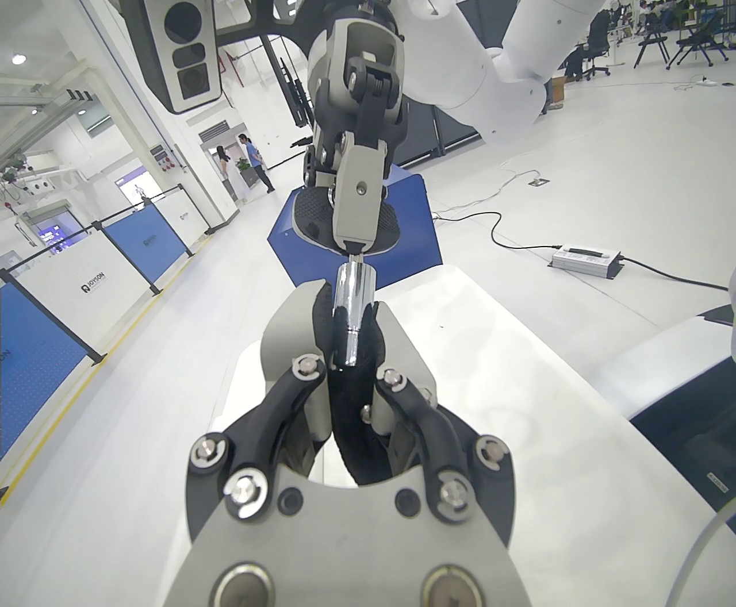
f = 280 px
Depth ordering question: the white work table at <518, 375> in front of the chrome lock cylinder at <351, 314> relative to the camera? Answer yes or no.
No.
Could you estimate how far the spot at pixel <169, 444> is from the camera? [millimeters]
It's about 1418 mm away.
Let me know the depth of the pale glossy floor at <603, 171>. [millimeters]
About 1941 mm.
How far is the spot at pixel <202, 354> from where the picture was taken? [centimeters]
Maybe 203.7 cm.
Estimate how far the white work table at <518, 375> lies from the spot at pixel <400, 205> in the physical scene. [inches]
roughly 17.9 in
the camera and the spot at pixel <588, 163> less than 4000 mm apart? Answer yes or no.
Yes.
